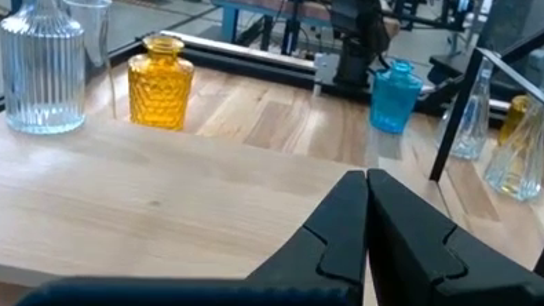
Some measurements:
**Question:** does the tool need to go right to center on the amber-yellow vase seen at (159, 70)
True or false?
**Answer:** False.

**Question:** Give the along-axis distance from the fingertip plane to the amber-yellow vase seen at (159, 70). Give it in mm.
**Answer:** 387 mm.

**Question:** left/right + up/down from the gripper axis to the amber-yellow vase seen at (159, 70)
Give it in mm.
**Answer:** 202 mm left, then 69 mm down.

